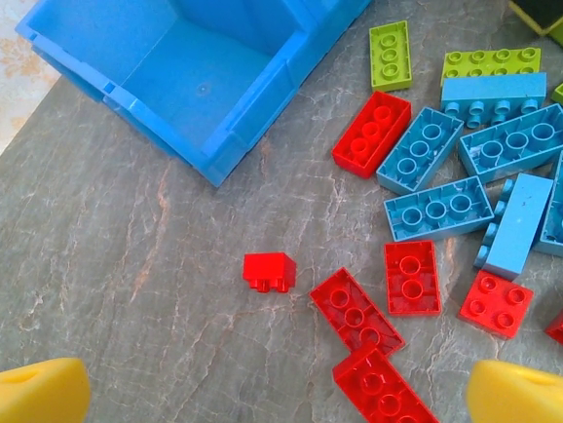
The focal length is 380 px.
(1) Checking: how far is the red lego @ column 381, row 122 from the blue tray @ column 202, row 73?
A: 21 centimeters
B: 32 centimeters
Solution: A
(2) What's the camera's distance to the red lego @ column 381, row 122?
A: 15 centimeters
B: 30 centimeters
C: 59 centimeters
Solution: B
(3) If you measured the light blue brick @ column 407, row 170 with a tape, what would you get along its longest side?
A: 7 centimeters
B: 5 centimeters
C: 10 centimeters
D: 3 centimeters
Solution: A
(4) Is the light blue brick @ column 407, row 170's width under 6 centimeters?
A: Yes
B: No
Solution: A
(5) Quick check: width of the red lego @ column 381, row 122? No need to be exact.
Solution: 4 centimeters
